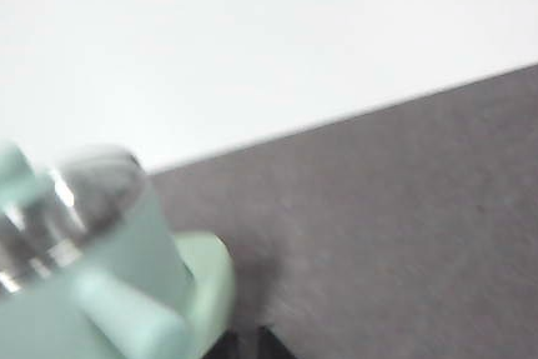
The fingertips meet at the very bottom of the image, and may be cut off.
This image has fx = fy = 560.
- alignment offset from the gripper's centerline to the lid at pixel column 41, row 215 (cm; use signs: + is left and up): 12.9, -5.9
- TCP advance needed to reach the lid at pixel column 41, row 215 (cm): 22.9
